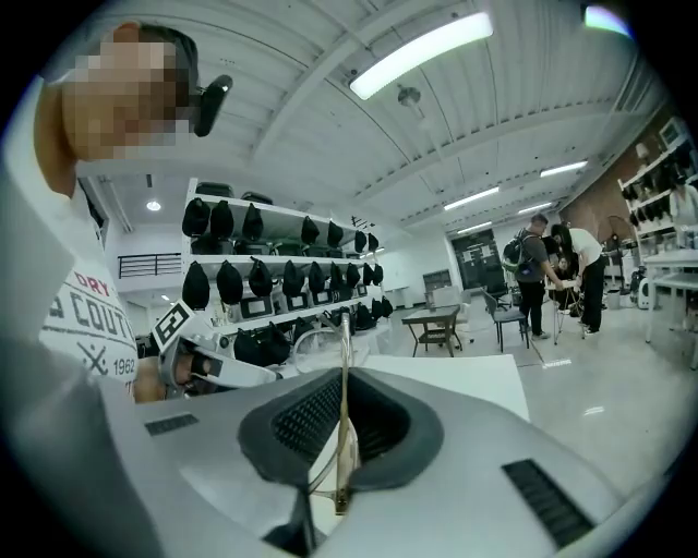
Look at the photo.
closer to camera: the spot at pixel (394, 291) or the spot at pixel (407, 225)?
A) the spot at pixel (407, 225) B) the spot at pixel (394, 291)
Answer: A) the spot at pixel (407, 225)
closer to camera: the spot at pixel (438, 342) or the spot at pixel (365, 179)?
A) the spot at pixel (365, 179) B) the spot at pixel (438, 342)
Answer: B) the spot at pixel (438, 342)
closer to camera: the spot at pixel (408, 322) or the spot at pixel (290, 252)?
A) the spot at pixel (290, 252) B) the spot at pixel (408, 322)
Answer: A) the spot at pixel (290, 252)
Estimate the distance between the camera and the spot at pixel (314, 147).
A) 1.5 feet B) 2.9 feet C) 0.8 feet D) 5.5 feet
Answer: D) 5.5 feet
